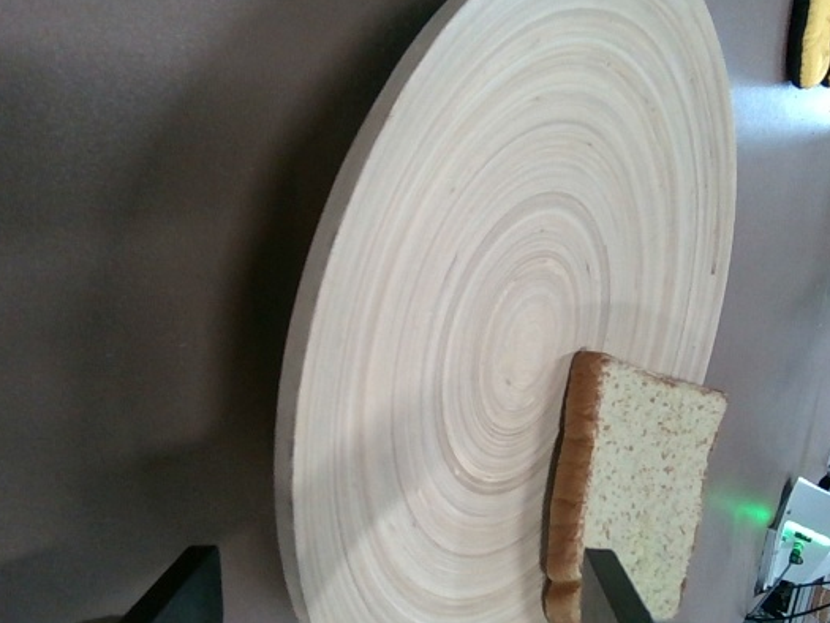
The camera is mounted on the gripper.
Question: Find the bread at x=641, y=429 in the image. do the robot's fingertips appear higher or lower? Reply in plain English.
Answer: The robot's fingertips are lower in the image.

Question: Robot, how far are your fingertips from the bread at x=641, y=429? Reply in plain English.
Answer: The gap is 18cm.

